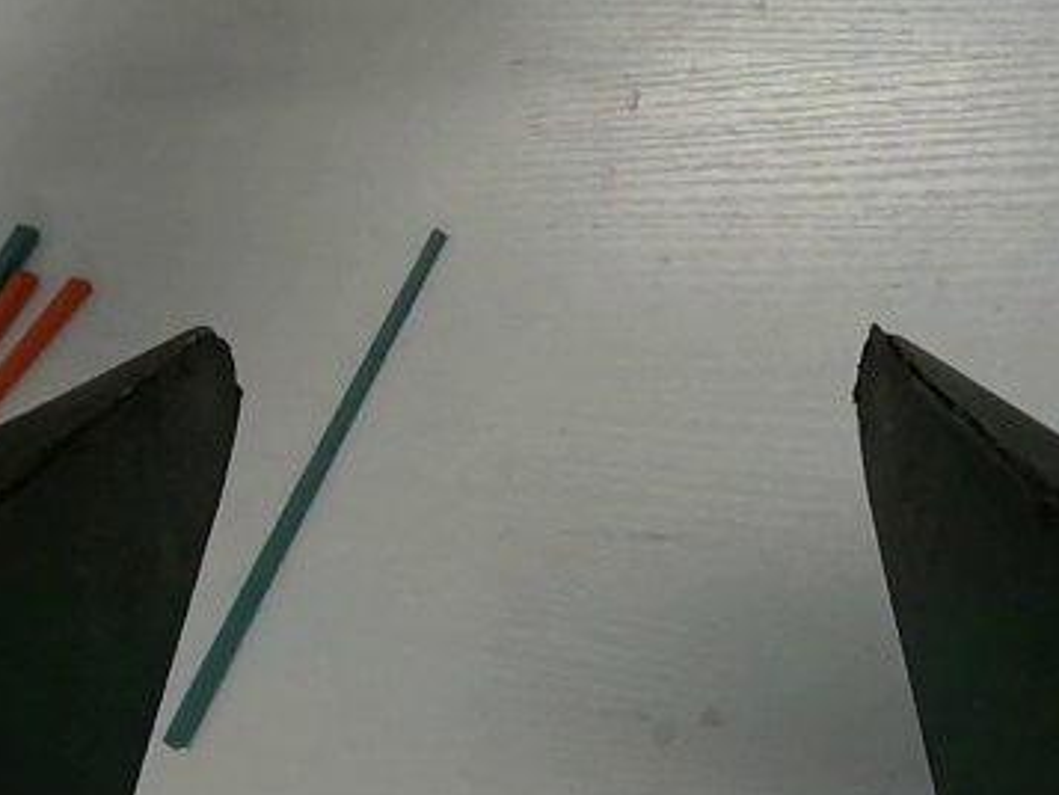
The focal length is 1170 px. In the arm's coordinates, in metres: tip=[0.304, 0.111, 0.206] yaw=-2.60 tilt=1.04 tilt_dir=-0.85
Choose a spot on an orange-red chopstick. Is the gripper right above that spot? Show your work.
Orange-red chopstick: pixel (69, 301)
Where the gripper would land: (773, 371)
Gap right in the image: about -0.240 m
Gap up in the image: about 0.023 m
Image right, in the arm's axes = (cos(yaw), sin(yaw)) = (cos(-2.60), sin(-2.60)) = (-0.857, -0.516)
Image up, in the arm's axes = (-sin(yaw), cos(yaw)) = (0.516, -0.857)
Move = gap right * image right + gap up * image up = -0.240 * (-0.857, -0.516) + 0.023 * (0.516, -0.857) = (0.218, 0.104) m
Goal = tip + move = (0.304, 0.111) + (0.218, 0.104) = (0.522, 0.215) m
Distance to move = sqrt(0.218^2 + 0.104^2) = 0.242 m
Lined up (within 0.02 m)? 0.242 >= 0.02, so no
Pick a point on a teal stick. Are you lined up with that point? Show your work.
Teal stick: pixel (188, 719)
Where the gripper would land: (773, 371)
Gap right in the image: about -0.190 m
Gap up in the image: about -0.113 m
Image right, in the arm's axes = (cos(yaw), sin(yaw)) = (cos(-2.60), sin(-2.60)) = (-0.857, -0.516)
Image up, in the arm's axes = (-sin(yaw), cos(yaw)) = (0.516, -0.857)
Move = gap right * image right + gap up * image up = -0.190 * (-0.857, -0.516) + (-0.113) * (0.516, -0.857) = (0.105, 0.195) m
Goal = tip + move = (0.304, 0.111) + (0.105, 0.195) = (0.409, 0.306) m
Distance to move = sqrt(0.105^2 + 0.195^2) = 0.221 m
Lined up (within 0.02 m)? 0.221 >= 0.02, so no
